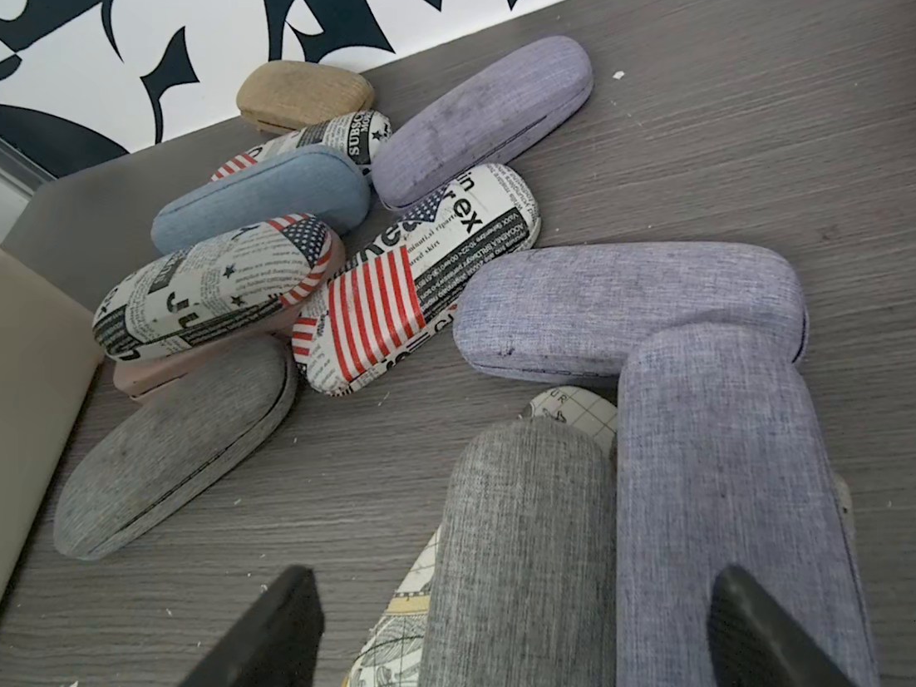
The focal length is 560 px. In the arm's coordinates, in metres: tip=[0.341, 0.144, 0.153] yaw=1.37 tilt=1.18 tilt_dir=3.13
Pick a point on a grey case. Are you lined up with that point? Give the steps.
Grey case: pixel (511, 547)
Spot straight below the gripper: (633, 645)
Error right in the picture ≈ -0.034 m
Error up in the picture ≈ 0.025 m
Picture right, in the arm's axes = (cos(yaw), sin(yaw)) = (cos(1.37), sin(1.37)) = (0.199, 0.980)
Picture up, in the arm's axes = (-sin(yaw), cos(yaw)) = (-0.980, 0.199)
Move = error right × picture right + error up × picture up = -0.034 × (0.199, 0.980) + 0.025 × (-0.980, 0.199) = (-0.031, -0.028) m
Target = tip + move = (0.341, 0.144) + (-0.031, -0.028) = (0.310, 0.116) m
Distance to move = √((-0.031)² + (-0.028)²) = 0.042 m
Lined up (within 0.02 m)? 0.042 ≥ 0.02, so no
